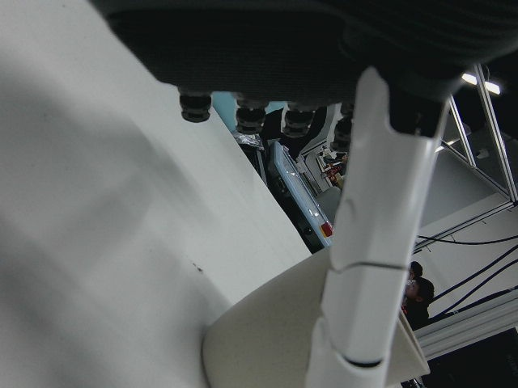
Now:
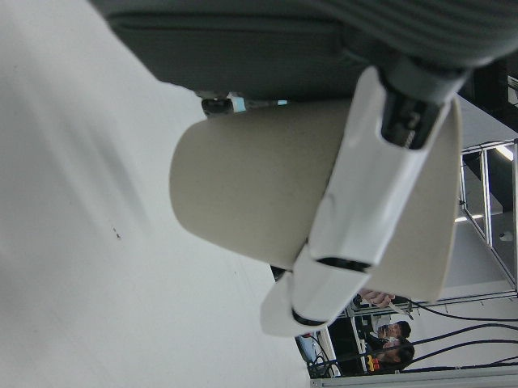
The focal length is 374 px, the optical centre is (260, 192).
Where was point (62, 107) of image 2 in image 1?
[102, 149]
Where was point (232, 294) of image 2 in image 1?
hidden
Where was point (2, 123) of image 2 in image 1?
[60, 184]
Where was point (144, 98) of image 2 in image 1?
[160, 117]
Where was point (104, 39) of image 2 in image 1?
[104, 64]
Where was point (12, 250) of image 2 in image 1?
[127, 325]
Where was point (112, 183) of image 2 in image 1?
[173, 215]
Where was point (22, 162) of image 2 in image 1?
[94, 222]
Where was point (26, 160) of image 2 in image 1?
[97, 219]
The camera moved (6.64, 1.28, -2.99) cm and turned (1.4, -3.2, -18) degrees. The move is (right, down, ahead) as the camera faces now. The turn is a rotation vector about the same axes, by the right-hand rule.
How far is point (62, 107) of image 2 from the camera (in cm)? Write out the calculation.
Match in image 1: (102, 149)
Lens distortion: small
With the camera's turn undone = (102, 149) rotated by (-1.4, 3.2, 18) degrees = (145, 117)
Parallax in x = 145 - 62 = 83 px
Pixels from centre = 145 - 260 = -115 px
Depth = (focal length * move right - pixels from centre * move ahead) / parallax = (374 * 6.64 - (-115) * (-2.99)) / 83 = (2483.36 - 343.85) / 83 = 2139.51 / 83 = 25.8 cm
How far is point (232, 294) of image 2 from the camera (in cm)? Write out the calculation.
Match in image 1: hidden, so can't triangulate
Depth by eye: about 47.9 cm
